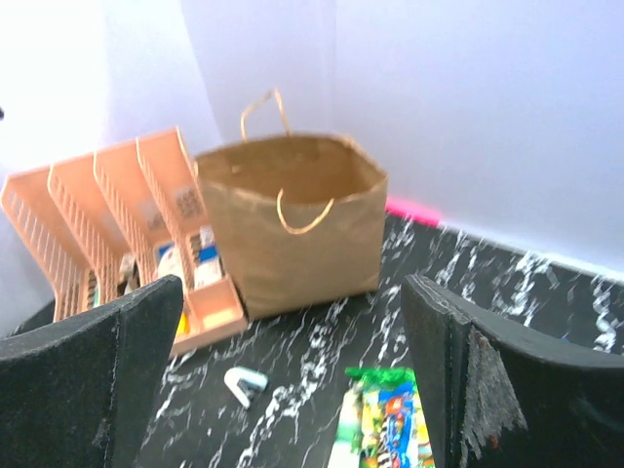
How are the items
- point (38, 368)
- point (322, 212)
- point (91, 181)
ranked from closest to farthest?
point (38, 368) < point (322, 212) < point (91, 181)

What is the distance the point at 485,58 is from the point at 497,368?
0.690m

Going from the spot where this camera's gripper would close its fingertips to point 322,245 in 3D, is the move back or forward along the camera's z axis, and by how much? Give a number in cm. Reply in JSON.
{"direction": "forward", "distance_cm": 43.3}

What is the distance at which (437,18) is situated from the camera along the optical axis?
63.4 centimetres

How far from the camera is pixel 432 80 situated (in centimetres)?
70.2

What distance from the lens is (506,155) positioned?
715 millimetres

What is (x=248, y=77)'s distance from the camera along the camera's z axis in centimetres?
94.3

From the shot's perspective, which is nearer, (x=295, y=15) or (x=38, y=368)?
(x=38, y=368)

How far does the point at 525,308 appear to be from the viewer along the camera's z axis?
69.5cm

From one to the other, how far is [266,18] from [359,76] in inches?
9.42

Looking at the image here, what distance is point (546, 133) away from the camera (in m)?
0.652

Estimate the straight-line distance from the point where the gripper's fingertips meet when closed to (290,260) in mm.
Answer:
457

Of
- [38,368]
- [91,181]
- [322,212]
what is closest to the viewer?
[38,368]

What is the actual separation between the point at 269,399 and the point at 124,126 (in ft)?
2.288

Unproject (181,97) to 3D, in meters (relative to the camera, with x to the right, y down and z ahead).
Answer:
(-0.342, -0.368, 0.998)

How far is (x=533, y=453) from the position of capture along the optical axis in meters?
0.071

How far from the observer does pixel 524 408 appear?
0.226 feet

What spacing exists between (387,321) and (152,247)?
1.800 feet

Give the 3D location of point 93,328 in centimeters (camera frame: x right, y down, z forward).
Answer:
(-5.1, 2.1, 8.8)

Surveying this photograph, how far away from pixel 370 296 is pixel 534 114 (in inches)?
16.99

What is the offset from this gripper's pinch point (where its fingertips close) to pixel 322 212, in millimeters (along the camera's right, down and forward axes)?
(21, -52, 377)

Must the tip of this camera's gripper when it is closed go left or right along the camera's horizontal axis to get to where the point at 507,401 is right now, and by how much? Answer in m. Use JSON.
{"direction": "right", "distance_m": 0.046}

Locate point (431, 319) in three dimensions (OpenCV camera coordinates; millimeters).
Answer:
(36, 25, 116)

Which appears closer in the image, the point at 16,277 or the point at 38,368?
the point at 38,368

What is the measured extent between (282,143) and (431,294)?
1.792 ft

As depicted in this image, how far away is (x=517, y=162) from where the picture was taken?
2.333 feet

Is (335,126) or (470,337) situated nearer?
(470,337)
